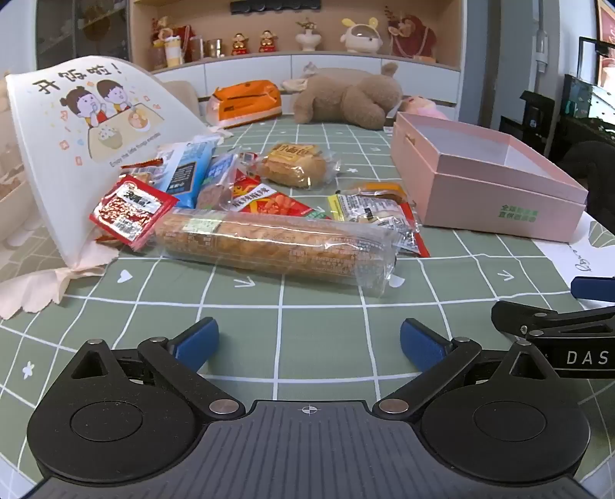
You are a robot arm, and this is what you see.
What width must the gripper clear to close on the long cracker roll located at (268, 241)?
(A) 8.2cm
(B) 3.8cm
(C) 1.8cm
B

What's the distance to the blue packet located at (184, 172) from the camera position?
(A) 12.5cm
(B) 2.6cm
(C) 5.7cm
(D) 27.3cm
D

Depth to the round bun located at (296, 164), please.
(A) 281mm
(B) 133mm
A

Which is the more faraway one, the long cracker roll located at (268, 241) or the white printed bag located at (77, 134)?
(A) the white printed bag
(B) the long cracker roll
A

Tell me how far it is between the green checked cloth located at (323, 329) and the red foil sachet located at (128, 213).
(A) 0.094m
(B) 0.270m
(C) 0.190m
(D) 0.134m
C

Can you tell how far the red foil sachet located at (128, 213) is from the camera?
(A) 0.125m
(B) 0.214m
B

